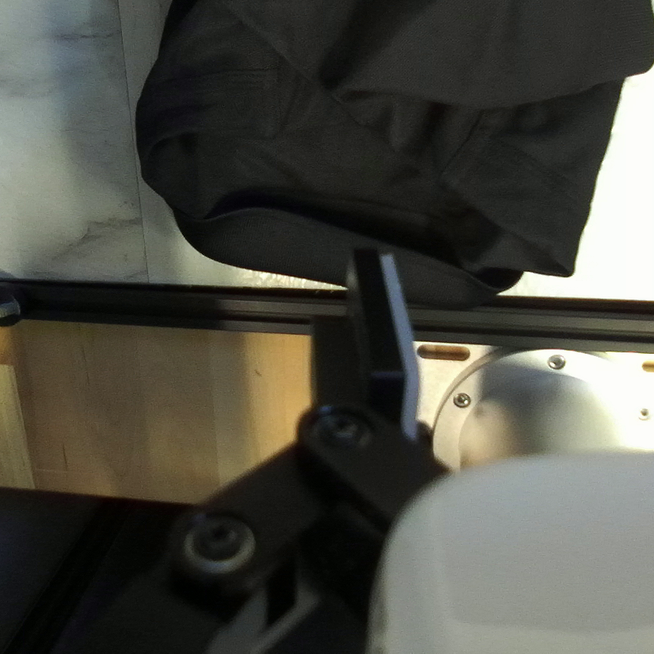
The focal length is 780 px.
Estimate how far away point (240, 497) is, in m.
0.098
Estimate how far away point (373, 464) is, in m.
0.096
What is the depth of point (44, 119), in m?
0.425
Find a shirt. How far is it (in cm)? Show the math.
Location: (395, 52)
Endpoints: (143, 90), (621, 90)
Size in the image = 621 - 143 = 478 px
Physical size ≈ 21.5 cm
Depth = focal length * physical size / size in the image = 780 * 21.5 / 478 = 35.1 cm
